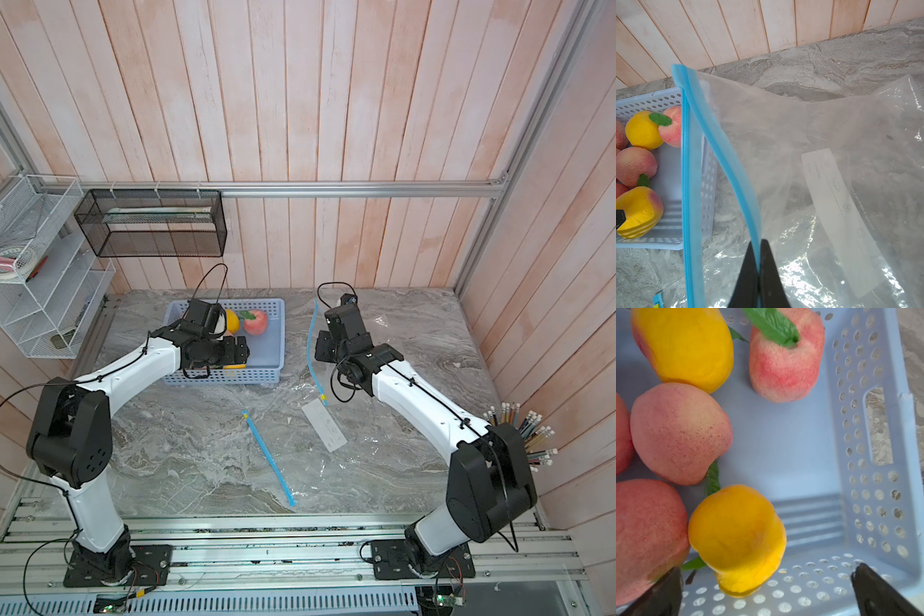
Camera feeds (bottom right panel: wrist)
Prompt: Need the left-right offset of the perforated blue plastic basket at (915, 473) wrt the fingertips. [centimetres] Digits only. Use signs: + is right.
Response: 11.6

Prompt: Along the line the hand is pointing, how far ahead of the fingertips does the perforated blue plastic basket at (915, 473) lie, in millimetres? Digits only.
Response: 63

